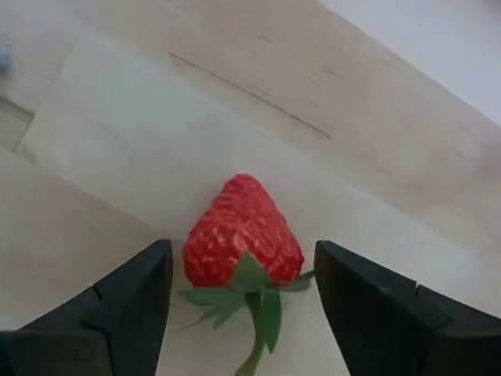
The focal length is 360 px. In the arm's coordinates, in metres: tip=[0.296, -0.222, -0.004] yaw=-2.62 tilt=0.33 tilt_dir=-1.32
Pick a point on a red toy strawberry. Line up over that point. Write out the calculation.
Red toy strawberry: at (241, 252)
Going straight down, the gripper lands at: (252, 254)
Gap right in the picture ≈ -0.006 m
Gap up in the picture ≈ 0.003 m
Picture right, in the arm's axes = (cos(yaw), sin(yaw)) = (cos(-2.62), sin(-2.62)) = (-0.867, -0.498)
Picture up, in the arm's axes = (-sin(yaw), cos(yaw)) = (0.498, -0.867)
Move = gap right * picture right + gap up * picture up = -0.006 * (-0.867, -0.498) + 0.003 * (0.498, -0.867) = (0.007, 0.000) m
New position = tip + move = (0.296, -0.222) + (0.007, 0.000) = (0.303, -0.222) m
Distance to move = sqrt(0.007^2 + 0.000^2) = 0.007 m
Lined up already (within 0.02 m)? 0.007 < 0.02, so yes
